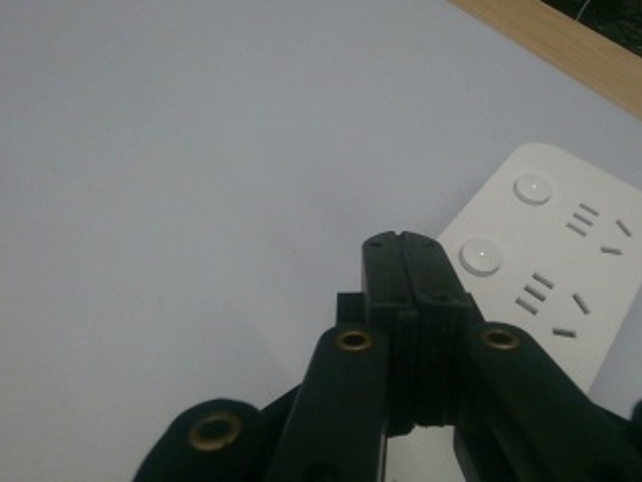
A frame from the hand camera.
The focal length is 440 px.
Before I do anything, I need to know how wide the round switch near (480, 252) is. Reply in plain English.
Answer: Best guess: 1.5 cm.
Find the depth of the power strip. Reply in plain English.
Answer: Looks like 16.5 cm.
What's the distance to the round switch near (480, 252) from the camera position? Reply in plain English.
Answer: 15.9 cm, roughly.
